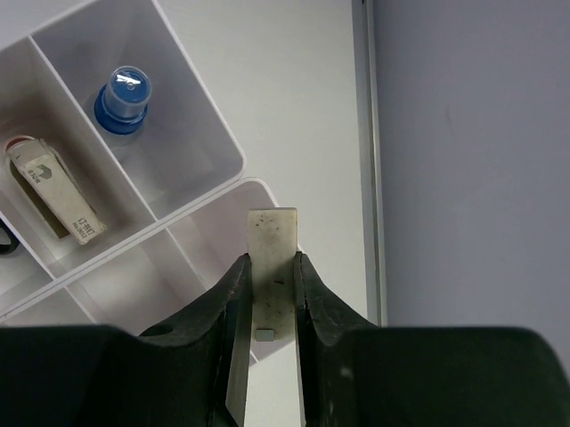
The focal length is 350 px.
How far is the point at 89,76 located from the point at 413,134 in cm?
34.6

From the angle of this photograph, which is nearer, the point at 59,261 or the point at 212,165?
the point at 212,165

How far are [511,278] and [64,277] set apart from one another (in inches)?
14.17

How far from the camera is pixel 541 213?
30.8 cm

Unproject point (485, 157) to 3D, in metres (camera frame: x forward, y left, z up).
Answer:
(0.346, -0.197, 0.059)

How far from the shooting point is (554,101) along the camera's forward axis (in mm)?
296

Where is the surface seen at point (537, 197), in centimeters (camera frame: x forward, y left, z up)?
(30.9, -22.3, 1.6)

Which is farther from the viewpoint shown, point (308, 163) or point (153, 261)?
point (308, 163)

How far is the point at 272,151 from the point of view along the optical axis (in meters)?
0.34

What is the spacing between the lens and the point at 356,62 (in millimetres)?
414

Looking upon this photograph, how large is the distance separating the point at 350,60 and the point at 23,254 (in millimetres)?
359

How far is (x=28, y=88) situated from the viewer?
0.577ft

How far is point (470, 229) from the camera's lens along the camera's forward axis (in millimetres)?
362

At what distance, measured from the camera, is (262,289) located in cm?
13.4

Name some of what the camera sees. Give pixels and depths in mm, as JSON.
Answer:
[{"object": "beige strip", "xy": [272, 229], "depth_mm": 137}]

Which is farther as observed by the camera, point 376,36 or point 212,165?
point 376,36

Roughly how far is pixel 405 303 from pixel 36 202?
1.278 ft

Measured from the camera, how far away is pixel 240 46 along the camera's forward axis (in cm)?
32.1
